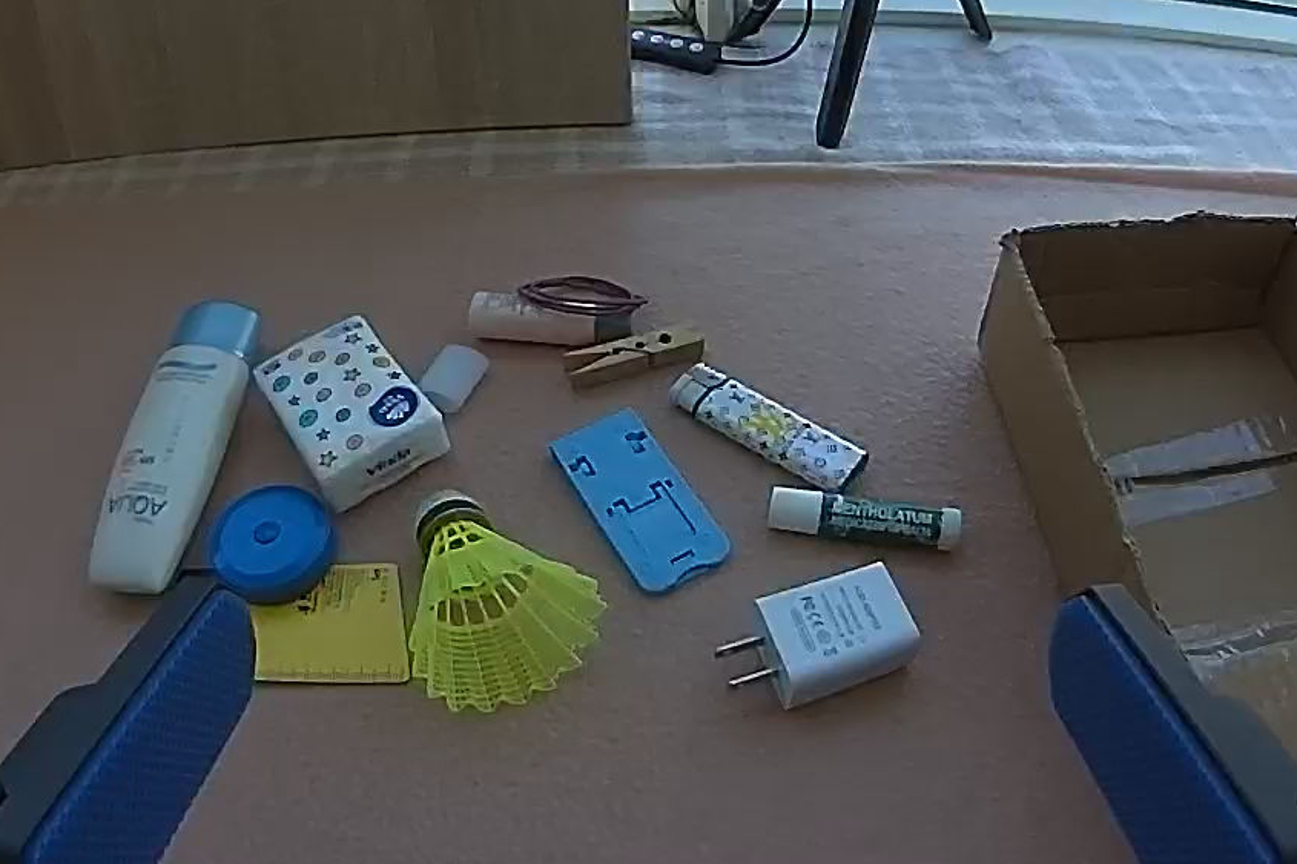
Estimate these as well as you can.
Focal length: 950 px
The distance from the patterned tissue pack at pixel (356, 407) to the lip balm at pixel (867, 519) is 20 centimetres.
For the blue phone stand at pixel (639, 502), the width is 4 centimetres.
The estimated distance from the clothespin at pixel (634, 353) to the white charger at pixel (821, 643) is 15 centimetres.
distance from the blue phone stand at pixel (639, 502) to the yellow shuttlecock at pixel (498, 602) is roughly 8 centimetres
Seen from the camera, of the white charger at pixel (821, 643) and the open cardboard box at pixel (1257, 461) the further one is the open cardboard box.
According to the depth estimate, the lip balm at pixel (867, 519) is 33 centimetres from the camera.
